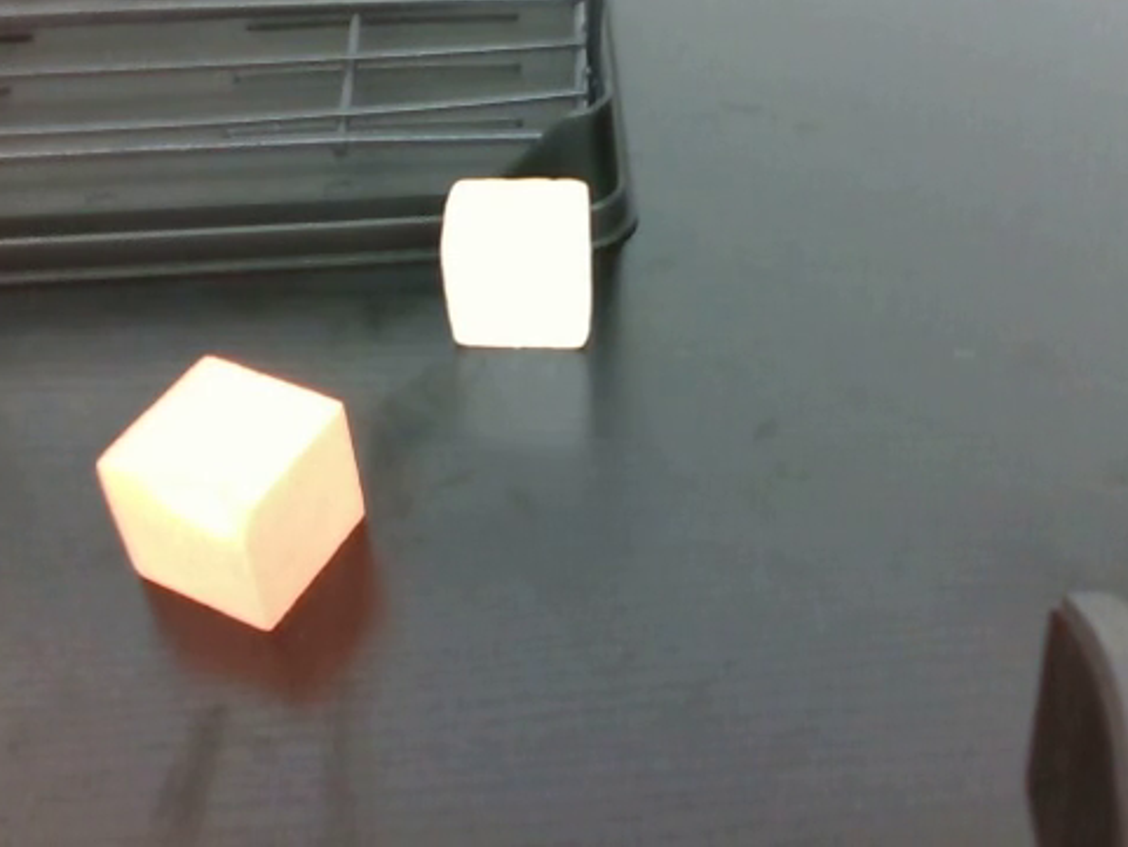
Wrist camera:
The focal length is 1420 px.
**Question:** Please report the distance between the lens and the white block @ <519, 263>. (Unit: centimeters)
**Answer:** around 37.3 centimeters

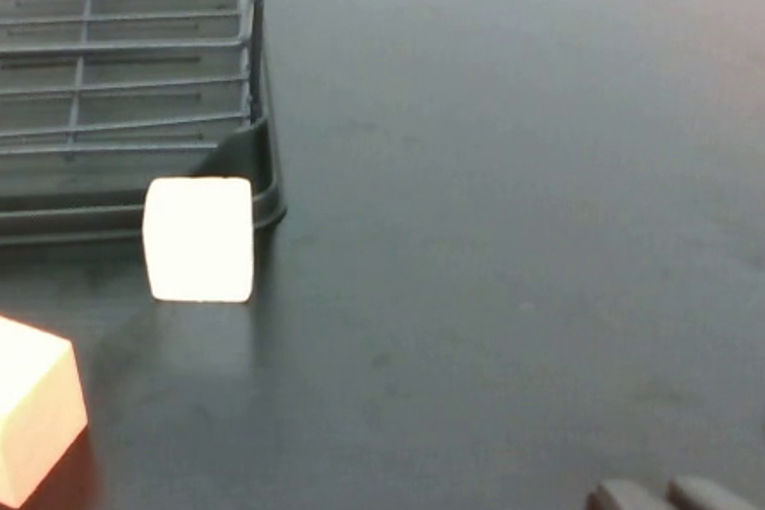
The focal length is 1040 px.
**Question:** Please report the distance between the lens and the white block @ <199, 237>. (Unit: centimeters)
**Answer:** around 37.2 centimeters

